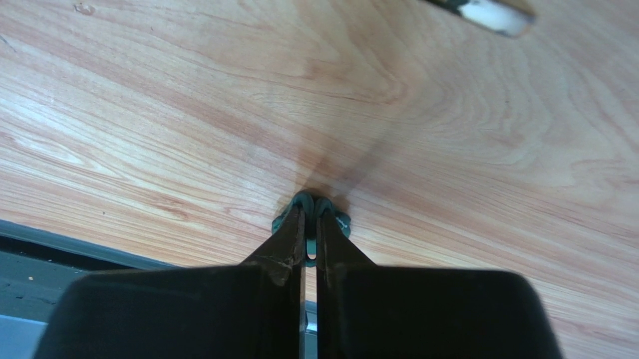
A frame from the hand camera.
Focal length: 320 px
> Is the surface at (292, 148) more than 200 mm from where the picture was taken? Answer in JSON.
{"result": false}
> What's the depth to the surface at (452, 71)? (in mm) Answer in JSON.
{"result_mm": 100}
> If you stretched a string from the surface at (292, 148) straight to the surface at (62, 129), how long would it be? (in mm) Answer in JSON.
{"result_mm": 91}
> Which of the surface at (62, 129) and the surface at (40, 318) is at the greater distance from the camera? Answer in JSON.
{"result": "surface at (40, 318)"}
